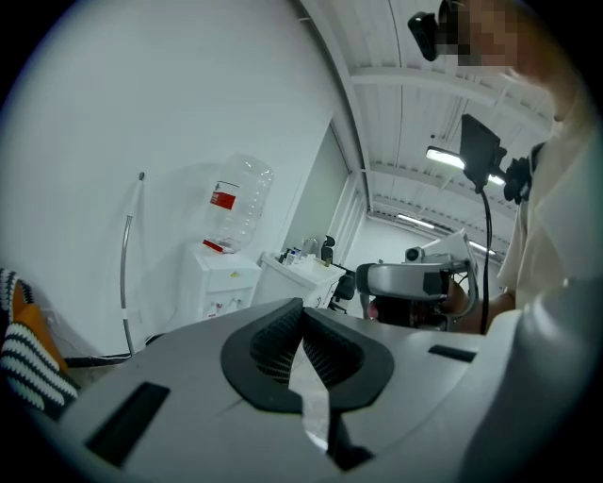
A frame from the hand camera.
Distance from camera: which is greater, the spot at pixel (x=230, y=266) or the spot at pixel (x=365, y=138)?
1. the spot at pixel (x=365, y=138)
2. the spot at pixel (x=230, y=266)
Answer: 1
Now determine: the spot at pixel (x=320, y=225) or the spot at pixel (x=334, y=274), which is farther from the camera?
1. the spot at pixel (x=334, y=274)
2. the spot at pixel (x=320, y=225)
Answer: 2
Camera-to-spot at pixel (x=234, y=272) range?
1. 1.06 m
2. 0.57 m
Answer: 2
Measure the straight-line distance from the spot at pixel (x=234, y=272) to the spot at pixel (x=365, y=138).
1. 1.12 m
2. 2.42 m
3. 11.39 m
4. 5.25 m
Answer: 2
